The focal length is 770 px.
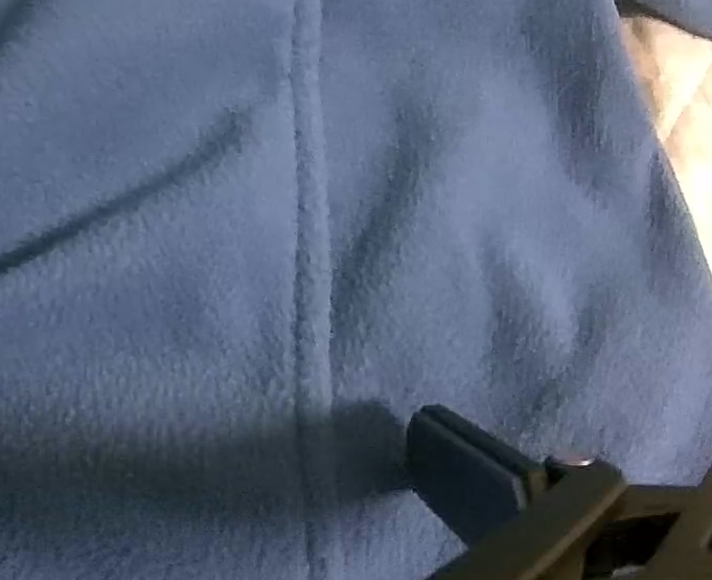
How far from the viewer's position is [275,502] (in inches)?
5.04

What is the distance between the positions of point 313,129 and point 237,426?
0.239 ft

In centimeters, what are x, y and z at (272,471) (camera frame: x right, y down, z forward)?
(-1.4, 3.1, 13.2)

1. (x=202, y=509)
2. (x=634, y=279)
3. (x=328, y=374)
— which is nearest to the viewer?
(x=202, y=509)

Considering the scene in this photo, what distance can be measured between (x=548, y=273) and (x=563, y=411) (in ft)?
0.108

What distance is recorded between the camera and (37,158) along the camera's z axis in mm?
151

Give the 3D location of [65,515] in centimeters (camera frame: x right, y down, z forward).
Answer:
(-4.6, 3.8, 11.8)

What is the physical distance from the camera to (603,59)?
0.674 ft

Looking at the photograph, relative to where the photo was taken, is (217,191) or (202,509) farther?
(217,191)

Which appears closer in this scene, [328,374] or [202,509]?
[202,509]

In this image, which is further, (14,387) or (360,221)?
(360,221)

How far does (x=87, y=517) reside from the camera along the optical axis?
0.391 feet

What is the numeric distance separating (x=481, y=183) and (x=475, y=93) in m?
0.028

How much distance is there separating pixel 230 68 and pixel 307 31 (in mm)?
25

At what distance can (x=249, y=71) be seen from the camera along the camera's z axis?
178mm

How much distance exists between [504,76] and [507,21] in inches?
0.78

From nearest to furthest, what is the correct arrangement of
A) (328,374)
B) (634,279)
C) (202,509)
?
(202,509), (328,374), (634,279)

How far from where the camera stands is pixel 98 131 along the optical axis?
15.9cm

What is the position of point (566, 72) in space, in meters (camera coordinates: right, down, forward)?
(0.060, -0.058, 0.205)

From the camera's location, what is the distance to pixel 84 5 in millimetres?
171

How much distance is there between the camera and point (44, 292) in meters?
0.137

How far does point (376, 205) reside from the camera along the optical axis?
0.173 m

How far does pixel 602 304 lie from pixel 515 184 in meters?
0.036
